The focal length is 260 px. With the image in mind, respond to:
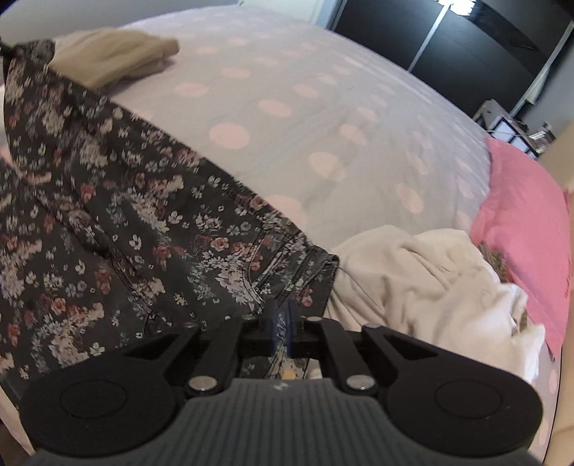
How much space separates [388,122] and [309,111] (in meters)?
0.234

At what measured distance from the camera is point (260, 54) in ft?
2.078

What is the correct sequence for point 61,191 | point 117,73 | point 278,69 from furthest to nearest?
1. point 278,69
2. point 117,73
3. point 61,191

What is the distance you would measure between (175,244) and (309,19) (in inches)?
94.91

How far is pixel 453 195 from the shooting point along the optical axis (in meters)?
0.522

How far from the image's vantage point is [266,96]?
1.657ft

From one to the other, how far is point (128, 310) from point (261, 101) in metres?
0.452

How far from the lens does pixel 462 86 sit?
1505mm

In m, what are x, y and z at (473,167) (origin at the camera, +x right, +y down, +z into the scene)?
(0.593, -0.227, 0.656)

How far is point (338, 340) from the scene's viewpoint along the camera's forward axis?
0.078 m

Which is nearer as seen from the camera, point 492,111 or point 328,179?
point 328,179

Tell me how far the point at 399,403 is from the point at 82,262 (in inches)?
12.60

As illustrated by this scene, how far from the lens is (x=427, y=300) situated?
10.98 inches

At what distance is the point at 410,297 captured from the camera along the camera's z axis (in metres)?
0.283

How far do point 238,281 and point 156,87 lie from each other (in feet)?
1.471

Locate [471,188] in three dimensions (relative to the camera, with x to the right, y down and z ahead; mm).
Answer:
(509, -142, 579)

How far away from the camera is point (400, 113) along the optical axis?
666mm

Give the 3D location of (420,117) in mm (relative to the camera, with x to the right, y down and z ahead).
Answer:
(445, -399, 712)

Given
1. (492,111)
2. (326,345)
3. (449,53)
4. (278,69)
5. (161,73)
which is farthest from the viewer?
(449,53)

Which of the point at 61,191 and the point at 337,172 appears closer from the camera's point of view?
the point at 61,191

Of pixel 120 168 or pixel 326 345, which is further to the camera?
pixel 120 168

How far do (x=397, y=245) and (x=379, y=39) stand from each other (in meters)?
2.178

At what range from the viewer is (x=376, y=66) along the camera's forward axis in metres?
0.895
